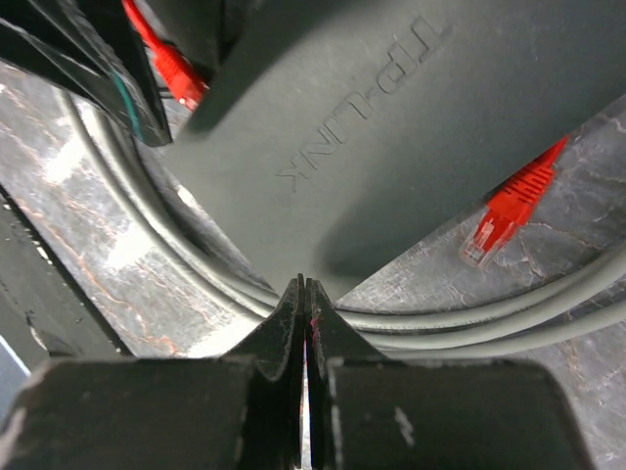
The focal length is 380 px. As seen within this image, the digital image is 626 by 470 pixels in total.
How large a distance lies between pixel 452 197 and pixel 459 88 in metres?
0.035

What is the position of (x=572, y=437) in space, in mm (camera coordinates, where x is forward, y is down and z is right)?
(31, 16, 21)

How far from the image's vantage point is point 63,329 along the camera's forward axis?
0.291 meters

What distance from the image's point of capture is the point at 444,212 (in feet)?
0.433

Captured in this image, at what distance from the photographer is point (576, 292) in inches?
5.91

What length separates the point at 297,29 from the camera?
13.0cm

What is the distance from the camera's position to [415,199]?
0.134 metres

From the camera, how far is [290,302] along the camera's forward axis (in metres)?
0.119

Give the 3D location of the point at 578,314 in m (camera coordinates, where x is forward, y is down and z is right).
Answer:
(0.154, 0.032, 0.109)

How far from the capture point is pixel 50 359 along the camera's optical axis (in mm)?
306

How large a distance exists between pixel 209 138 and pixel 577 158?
141 millimetres

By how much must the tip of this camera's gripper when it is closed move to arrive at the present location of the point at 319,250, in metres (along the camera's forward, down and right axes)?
(0.006, -0.015, 0.005)

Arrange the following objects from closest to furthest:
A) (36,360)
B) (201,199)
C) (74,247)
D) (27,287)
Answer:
1. (201,199)
2. (74,247)
3. (27,287)
4. (36,360)

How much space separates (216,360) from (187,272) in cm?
19.9

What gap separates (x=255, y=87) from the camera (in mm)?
143

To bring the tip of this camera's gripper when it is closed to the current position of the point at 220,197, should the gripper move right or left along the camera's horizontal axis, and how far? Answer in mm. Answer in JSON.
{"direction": "left", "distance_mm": 37}

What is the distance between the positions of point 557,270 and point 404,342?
71mm

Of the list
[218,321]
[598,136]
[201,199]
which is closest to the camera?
[598,136]

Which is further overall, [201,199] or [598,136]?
[201,199]

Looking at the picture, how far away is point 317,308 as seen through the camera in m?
0.112

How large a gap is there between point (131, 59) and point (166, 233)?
0.111 meters

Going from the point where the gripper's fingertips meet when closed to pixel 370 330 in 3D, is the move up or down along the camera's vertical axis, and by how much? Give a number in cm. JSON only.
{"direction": "down", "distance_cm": 2.6}

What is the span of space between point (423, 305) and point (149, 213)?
0.148 m

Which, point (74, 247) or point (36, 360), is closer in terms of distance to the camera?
point (74, 247)

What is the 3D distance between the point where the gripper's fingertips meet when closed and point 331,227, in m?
0.026

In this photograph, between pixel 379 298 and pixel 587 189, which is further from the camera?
pixel 379 298

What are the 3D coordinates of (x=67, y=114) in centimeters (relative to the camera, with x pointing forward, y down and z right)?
(20.6, -6.6, -13.2)
